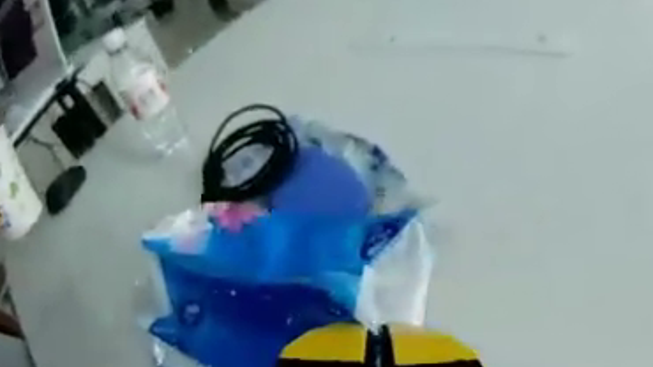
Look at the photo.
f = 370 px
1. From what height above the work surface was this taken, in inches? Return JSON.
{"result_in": 8.3}
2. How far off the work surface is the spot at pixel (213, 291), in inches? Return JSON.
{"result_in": 3.9}
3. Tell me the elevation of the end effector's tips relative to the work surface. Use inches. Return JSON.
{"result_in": 3.4}
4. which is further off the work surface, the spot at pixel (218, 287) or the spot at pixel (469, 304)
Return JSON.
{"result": "spot at pixel (218, 287)"}
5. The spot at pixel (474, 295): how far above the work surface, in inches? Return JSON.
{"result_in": 0.0}
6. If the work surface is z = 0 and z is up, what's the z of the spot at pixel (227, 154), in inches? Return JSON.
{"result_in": 0.7}
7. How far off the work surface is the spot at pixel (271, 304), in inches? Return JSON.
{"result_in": 3.9}
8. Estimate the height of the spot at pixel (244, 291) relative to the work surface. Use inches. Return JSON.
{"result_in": 4.0}
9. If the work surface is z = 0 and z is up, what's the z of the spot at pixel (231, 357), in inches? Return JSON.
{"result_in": 3.1}
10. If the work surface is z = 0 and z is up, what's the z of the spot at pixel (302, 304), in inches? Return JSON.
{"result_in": 4.0}
